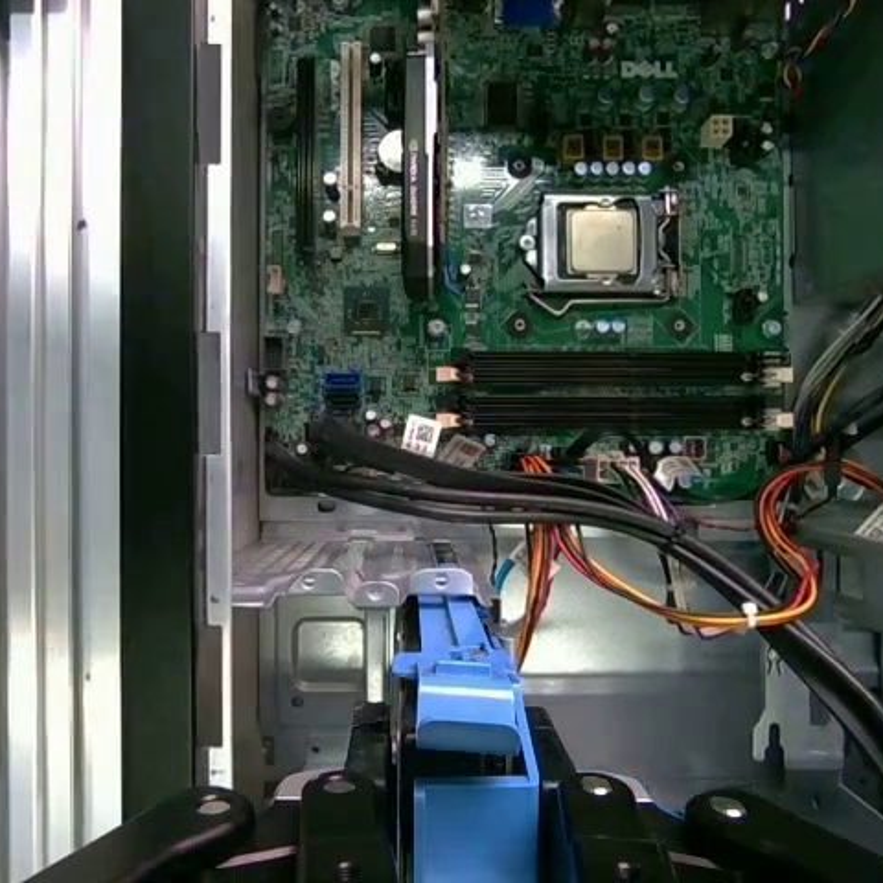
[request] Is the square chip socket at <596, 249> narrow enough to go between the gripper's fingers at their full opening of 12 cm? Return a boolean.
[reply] true
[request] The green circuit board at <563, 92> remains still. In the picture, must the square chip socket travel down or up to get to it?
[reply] up
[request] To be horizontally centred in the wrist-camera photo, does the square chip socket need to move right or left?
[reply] left
